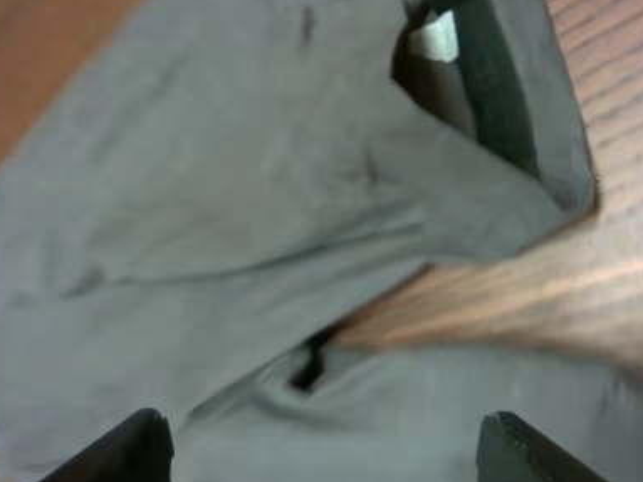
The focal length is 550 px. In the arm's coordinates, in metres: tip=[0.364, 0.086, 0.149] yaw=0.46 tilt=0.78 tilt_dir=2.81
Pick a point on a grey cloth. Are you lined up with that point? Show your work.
Grey cloth: pixel (235, 183)
Spot straight below the gripper: (542, 356)
Gap right in the image ≈ -0.176 m
Gap up in the image ≈ 0.091 m
Image right, in the arm's axes = (cos(yaw), sin(yaw)) = (cos(0.46), sin(0.46)) = (0.896, 0.444)
Image up, in the arm's axes = (-sin(yaw), cos(yaw)) = (-0.444, 0.896)
Move = gap right × image right + gap up × image up = -0.176 × (0.896, 0.444) + 0.091 × (-0.444, 0.896) = (-0.198, 0.003) m
Target = tip + move = (0.364, 0.086) + (-0.198, 0.003) = (0.166, 0.089) m
Distance to move = √((-0.198)² + 0.003²) = 0.198 m
Lined up (within 0.02 m)? 0.198 ≥ 0.02, so no
